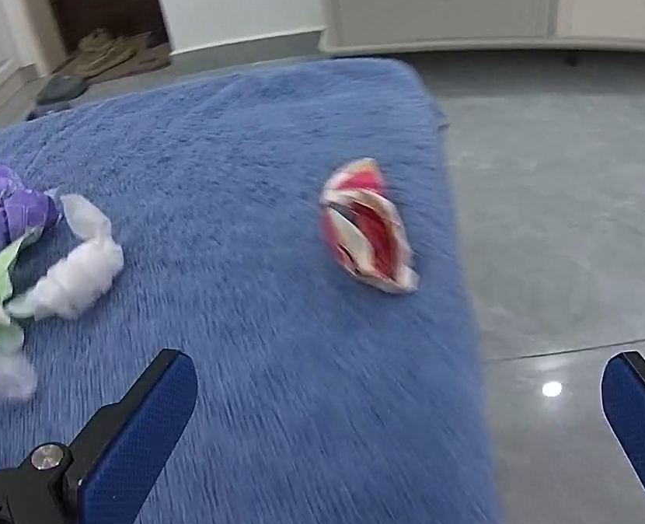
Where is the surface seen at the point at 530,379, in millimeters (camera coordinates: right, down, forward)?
(299, 179, 646)

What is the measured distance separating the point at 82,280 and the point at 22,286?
0.077 meters

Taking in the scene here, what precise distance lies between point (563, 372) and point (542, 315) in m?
0.111

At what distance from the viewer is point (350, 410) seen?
179 millimetres

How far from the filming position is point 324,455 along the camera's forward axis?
0.169 m

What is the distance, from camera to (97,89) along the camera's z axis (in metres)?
1.728

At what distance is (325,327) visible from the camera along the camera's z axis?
0.208 metres

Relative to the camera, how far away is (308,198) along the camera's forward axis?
0.267 metres

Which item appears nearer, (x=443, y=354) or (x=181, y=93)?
(x=443, y=354)

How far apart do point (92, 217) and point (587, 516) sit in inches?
24.76

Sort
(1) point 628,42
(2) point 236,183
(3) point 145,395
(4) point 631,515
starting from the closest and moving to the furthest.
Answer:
(3) point 145,395
(2) point 236,183
(4) point 631,515
(1) point 628,42

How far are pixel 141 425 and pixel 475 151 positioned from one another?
1051mm

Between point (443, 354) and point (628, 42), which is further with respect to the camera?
point (628, 42)

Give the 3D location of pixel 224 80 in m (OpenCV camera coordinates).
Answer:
(-0.089, -0.153, 0.388)

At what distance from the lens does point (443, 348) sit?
0.190m

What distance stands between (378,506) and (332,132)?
0.757 feet

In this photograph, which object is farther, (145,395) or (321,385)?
(321,385)

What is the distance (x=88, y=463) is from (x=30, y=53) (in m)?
2.669

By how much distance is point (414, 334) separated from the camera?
197mm

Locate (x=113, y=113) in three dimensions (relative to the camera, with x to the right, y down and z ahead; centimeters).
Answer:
(-19.4, -12.8, 39.3)

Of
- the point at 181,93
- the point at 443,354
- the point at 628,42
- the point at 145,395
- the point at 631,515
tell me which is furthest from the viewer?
the point at 628,42

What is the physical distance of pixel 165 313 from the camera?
230 millimetres

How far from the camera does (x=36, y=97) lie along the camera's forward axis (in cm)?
176.5
